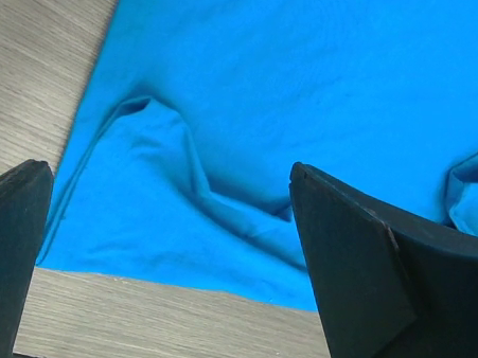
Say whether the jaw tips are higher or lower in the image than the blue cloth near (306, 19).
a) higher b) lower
b
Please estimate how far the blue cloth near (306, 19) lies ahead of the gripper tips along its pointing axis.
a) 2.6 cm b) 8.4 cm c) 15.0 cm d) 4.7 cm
c
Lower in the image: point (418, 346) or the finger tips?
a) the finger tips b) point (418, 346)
b
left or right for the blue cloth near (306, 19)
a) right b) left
a
